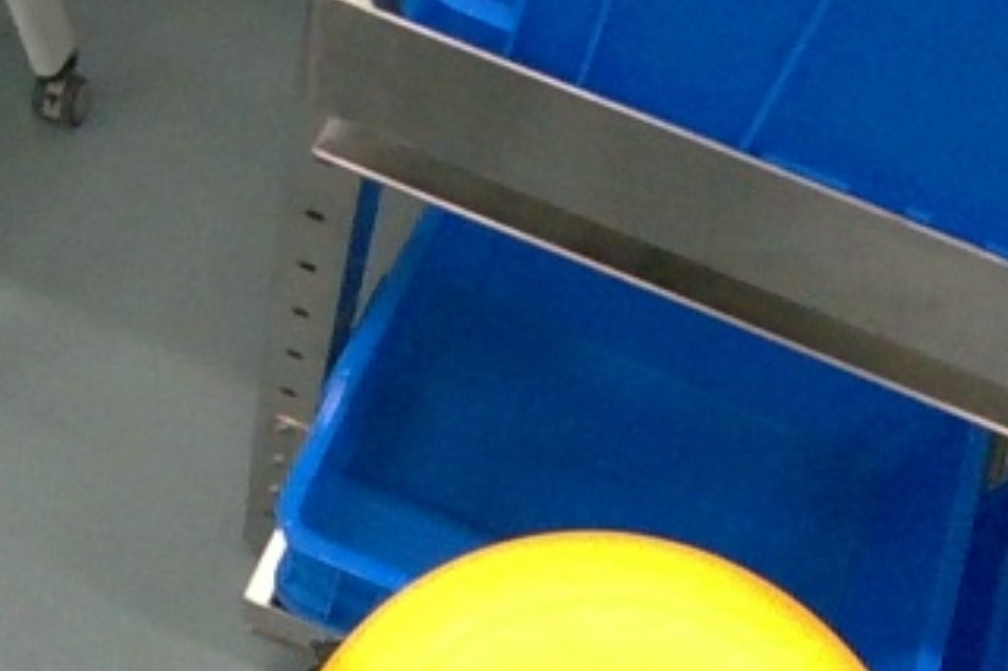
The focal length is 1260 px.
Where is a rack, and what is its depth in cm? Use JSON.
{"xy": [423, 114], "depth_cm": 48.7}
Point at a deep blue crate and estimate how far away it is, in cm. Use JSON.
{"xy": [407, 477], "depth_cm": 94.5}
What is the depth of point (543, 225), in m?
0.528
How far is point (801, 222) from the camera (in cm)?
46.0
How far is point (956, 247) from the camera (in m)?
0.440
